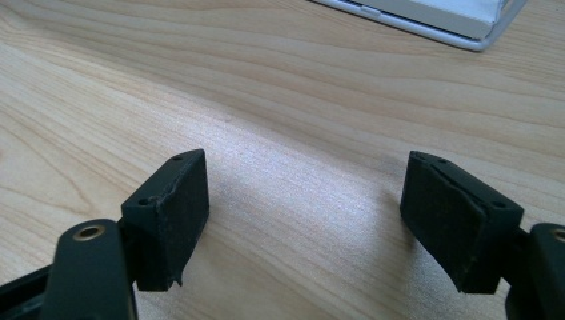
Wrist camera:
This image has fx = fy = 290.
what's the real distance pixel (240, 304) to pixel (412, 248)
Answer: Somewhere around 6.0 centimeters.
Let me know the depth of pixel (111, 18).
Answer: 15.5 centimeters.
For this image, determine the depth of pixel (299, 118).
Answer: I'd say 12.4 centimeters.
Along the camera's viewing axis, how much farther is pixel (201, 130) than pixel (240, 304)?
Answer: Around 3.1 centimeters, I think.
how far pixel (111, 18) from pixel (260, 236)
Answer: Somewhere around 14.4 centimeters.
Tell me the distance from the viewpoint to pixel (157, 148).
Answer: Somewhere near 11.6 centimeters.
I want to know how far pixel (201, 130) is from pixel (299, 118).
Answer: Roughly 4.1 centimeters in a straight line.
